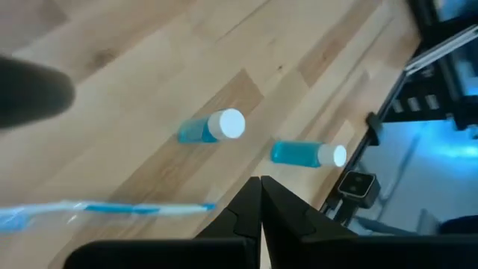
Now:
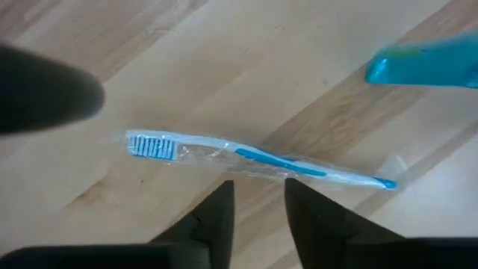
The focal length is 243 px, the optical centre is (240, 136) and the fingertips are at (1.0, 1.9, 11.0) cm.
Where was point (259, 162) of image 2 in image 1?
[108, 213]
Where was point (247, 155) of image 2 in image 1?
[96, 210]
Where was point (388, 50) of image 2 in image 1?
[187, 122]
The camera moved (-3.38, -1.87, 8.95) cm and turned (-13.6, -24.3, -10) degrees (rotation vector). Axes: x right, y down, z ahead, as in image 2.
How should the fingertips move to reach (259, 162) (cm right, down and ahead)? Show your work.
Match in image 1: (108, 213)
Lens distortion: small
Corrected for the turn = (108, 213) rotated by (13.6, 24.3, 10) degrees = (220, 135)
Disparity in x = 220 - 259 = -39 px
Pixels from centre = 220 - 240 = -20 px
Depth = (focal length · move right - pixels from centre · move ahead) / disparity = (243 · (-3.38) - (-20) · 8.95) / (-39) = (-821.34 - (-179)) / (-39) = -642.34 / (-39) = 16.5 cm
Right of the camera = (x - centre x) · depth / focal length = (259 - 240) · 16.5 / 243 = 1.3 cm
Down from the camera = (y - centre y) · depth / focal length = (162 - 136) · 16.5 / 243 = 1.8 cm
From the fingertips = (right, down, depth) - fingertips = (1.3, 1.8, 16.5) - (1.0, 1.9, 11.0) = (0.3, -0.1, 5.5) cm
Would the fingertips close on that exact spot? no
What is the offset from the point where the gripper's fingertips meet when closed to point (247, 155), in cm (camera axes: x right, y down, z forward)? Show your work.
Match in image 1: (96, 210)
Lens distortion: small, but the parallax is too slight for a reliable depth
Depth ≈ 15.6 cm
Right of the camera = (x - centre x) · depth / focal length = (247 - 240) · 15.6 / 243 = 0.4 cm
Down from the camera = (y - centre y) · depth / focal length = (155 - 136) · 15.6 / 243 = 1.2 cm
From the fingertips = (right, down, depth) - fingertips = (0.4, 1.2, 15.6) - (1.0, 1.9, 11.0) = (-0.6, -0.7, 4.6) cm
Would the fingertips close on that exact spot? no
